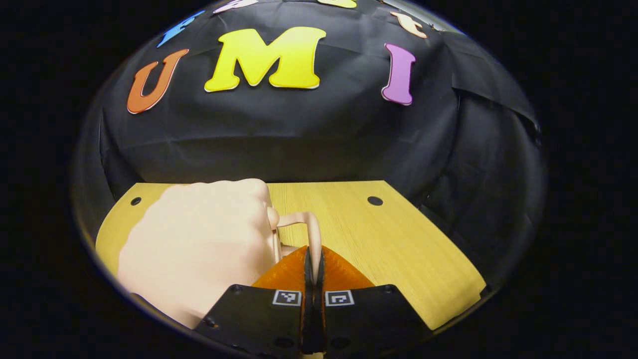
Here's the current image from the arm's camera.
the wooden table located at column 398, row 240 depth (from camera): 0.319 metres.
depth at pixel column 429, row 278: 0.203 metres.
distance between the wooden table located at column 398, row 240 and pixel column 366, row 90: 0.480 metres.
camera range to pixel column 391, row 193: 0.522 metres.
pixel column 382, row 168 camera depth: 0.562 metres.
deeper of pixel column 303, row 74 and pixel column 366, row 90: Pixel column 366, row 90.
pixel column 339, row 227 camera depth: 0.352 metres.
